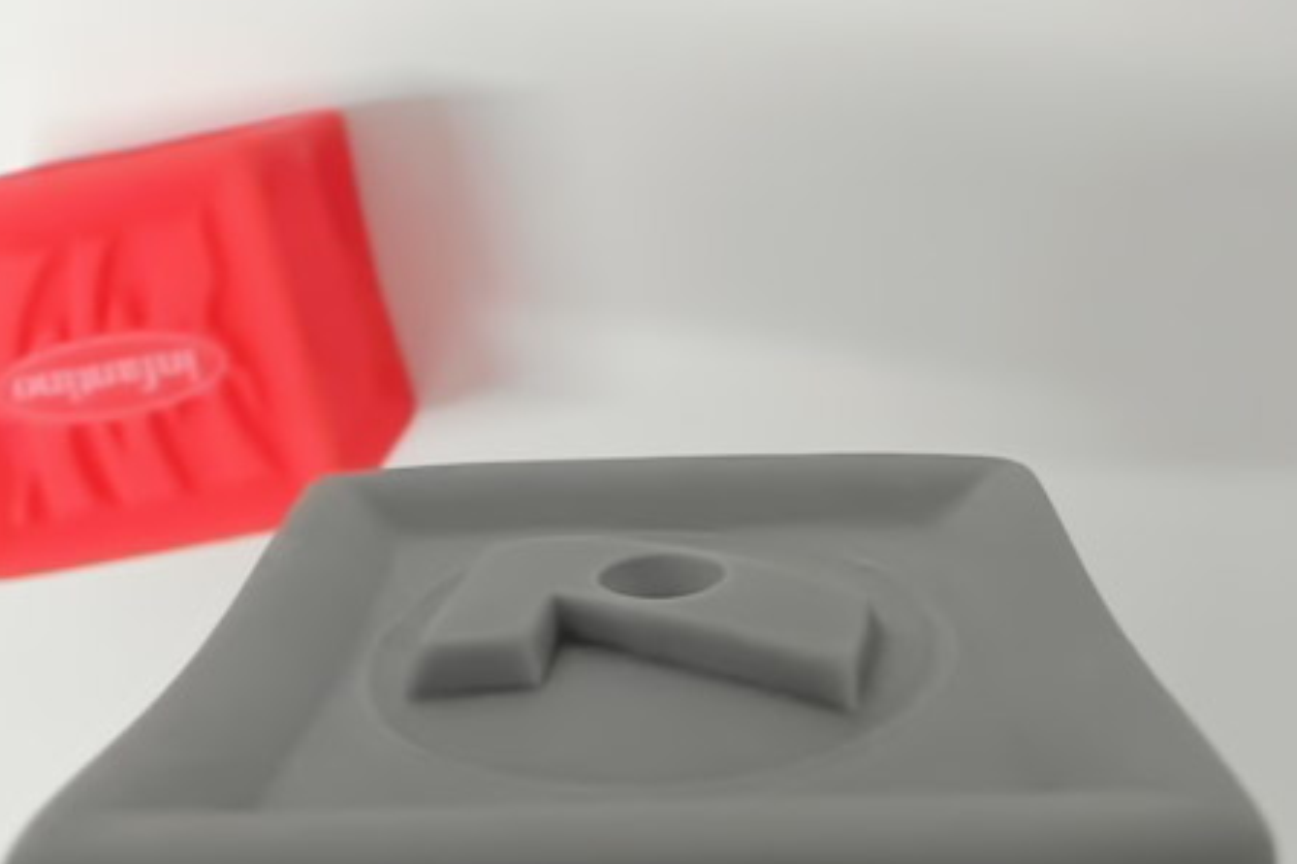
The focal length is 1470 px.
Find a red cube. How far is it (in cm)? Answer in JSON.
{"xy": [146, 341], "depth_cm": 20.1}
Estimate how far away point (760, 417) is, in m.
0.257
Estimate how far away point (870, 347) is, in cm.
25.3
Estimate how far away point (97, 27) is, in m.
0.241
